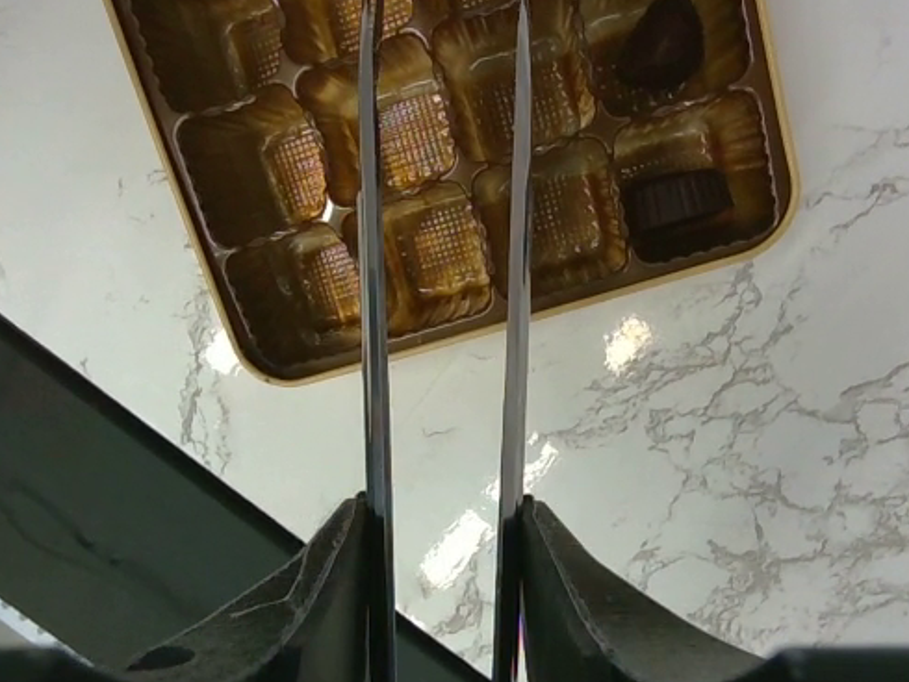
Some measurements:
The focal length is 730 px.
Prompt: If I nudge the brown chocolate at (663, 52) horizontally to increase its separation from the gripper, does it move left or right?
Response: Right

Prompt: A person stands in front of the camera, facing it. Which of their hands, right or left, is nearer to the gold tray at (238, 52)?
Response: Right

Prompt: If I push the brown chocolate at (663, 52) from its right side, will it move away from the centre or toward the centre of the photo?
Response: Toward the centre

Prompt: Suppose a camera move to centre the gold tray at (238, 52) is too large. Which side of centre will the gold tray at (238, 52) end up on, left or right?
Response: Right

